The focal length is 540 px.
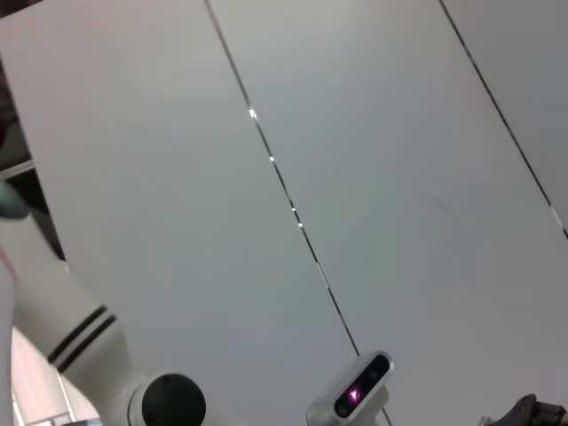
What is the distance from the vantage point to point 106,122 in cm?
96.9

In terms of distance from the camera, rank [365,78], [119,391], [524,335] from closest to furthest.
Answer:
1. [119,391]
2. [524,335]
3. [365,78]

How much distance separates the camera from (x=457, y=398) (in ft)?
2.770

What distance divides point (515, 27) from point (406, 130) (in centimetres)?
27.2

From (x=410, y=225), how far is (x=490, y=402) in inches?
11.79

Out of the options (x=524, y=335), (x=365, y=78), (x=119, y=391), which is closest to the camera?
(x=119, y=391)

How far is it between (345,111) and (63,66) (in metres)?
0.523

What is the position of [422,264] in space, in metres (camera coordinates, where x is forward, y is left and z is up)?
(0.892, -0.218, -0.083)

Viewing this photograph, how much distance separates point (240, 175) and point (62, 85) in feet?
1.214

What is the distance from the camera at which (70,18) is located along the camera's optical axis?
3.327ft

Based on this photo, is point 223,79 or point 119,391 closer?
point 119,391

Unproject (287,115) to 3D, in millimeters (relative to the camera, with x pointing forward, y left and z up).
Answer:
(957, 4, 175)

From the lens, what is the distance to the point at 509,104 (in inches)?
36.91

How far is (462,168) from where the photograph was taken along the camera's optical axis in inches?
36.30

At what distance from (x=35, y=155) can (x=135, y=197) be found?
0.200m

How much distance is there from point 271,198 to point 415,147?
0.872ft

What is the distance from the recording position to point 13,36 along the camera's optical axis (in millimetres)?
1015

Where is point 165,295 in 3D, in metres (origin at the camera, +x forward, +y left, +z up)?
(0.906, 0.209, -0.136)

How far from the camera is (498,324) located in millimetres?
865

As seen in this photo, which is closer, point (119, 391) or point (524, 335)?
point (119, 391)

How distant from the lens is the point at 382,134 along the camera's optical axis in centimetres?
94.2

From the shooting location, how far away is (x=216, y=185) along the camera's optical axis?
0.936 metres
